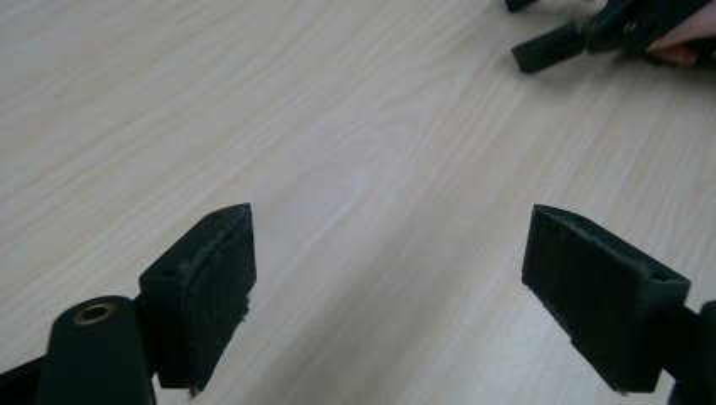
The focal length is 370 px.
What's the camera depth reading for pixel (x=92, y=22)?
Around 10.5 inches.
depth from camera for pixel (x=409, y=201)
I'd estimate 8.4 inches.
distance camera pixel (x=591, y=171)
About 9.0 inches.
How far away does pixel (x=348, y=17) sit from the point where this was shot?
About 11.3 inches from the camera.
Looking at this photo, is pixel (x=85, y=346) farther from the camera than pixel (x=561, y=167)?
no
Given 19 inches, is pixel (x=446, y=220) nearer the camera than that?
yes
